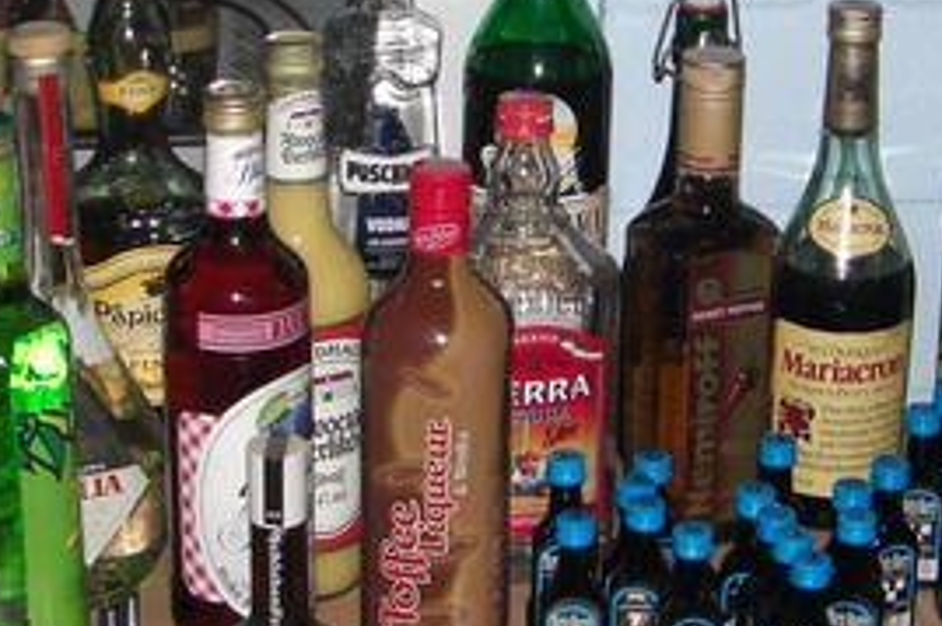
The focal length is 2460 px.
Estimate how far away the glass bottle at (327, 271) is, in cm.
131.2
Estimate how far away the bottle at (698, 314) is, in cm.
136.7
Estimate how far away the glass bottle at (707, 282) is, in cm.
136.7
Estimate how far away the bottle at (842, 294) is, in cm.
137.8
